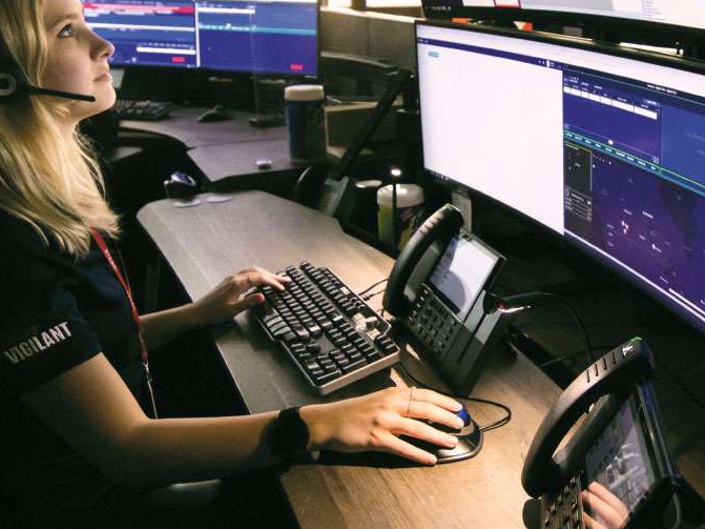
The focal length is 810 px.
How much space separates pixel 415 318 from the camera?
1.34 meters

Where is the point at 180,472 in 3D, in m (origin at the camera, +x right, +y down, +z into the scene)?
(-0.21, 0.26, 1.12)

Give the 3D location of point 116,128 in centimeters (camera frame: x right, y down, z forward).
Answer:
(-81, -49, 302)

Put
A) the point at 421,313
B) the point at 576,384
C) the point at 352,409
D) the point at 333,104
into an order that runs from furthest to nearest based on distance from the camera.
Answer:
the point at 333,104, the point at 421,313, the point at 352,409, the point at 576,384

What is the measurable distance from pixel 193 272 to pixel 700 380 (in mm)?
1071

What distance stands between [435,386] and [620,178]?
417 mm

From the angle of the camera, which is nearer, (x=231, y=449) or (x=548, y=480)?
(x=548, y=480)

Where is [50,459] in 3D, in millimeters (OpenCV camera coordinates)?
(-400, 260, 1247)

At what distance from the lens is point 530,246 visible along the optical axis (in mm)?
1646

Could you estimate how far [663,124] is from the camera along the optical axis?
98cm

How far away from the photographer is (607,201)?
1.14 metres

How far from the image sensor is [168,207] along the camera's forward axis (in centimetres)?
224

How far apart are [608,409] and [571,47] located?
1.92ft

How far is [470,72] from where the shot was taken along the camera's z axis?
1.47 m

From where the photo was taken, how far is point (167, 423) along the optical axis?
114cm

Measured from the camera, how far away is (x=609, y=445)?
81 centimetres

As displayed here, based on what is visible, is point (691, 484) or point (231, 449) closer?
point (691, 484)

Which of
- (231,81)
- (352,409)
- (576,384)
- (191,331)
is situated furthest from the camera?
(231,81)

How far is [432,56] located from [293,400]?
0.76 metres

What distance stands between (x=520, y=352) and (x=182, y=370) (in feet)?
3.00

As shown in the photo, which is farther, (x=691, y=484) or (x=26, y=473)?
(x=26, y=473)

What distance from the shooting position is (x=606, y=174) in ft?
3.71

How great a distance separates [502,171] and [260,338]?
0.52 metres
